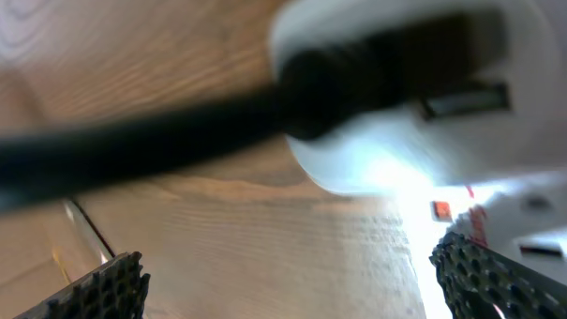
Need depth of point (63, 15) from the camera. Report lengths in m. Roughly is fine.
Depth: 0.28 m.
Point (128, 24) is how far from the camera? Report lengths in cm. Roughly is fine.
Its depth is about 21 cm.
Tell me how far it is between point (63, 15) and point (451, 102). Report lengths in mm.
The distance is about 350 mm.
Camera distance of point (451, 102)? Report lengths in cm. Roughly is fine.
It's 5 cm away.
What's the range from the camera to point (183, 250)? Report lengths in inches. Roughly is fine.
About 12 in.
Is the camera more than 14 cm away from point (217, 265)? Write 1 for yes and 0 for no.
1
